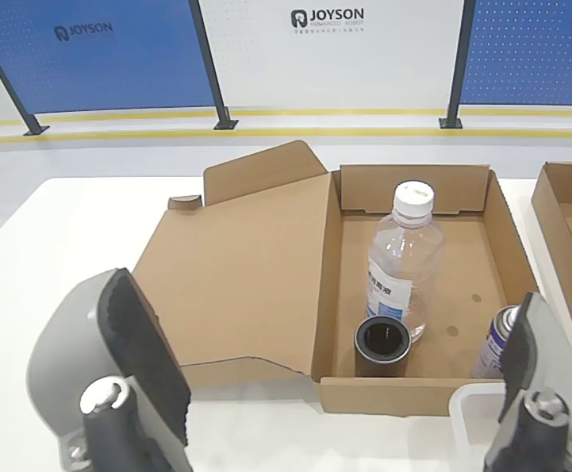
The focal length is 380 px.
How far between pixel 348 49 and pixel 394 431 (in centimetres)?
230.0

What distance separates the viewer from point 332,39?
87.78 inches

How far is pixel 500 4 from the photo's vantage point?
6.267 ft

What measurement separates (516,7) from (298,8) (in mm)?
1142

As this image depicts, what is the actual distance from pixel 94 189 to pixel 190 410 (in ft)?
1.578

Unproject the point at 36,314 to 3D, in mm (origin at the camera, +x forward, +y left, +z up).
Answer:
(506, 320, -101)

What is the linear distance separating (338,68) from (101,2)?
1.407 m

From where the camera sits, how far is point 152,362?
10.6 cm

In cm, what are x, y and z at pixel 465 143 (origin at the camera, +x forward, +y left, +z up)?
(212.8, -102.9, 53.7)

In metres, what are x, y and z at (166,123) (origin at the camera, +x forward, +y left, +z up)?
(2.760, 0.812, 0.763)

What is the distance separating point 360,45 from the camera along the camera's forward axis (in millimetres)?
2215

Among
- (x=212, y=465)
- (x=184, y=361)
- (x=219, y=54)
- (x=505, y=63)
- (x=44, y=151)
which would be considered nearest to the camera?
(x=212, y=465)

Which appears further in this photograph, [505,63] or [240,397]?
[505,63]

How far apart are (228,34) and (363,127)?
95.0 centimetres

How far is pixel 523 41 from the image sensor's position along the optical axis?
1988 mm

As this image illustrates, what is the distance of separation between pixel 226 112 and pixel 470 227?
7.847 ft

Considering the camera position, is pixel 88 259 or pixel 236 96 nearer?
pixel 88 259

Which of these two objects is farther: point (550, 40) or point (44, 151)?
point (44, 151)

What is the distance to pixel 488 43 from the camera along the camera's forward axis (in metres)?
2.040

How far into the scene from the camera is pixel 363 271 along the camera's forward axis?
18.62 inches

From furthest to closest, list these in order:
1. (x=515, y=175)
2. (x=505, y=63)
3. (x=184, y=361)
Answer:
1. (x=505, y=63)
2. (x=515, y=175)
3. (x=184, y=361)

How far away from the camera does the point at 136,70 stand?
2.604 meters

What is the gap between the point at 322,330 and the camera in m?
0.369
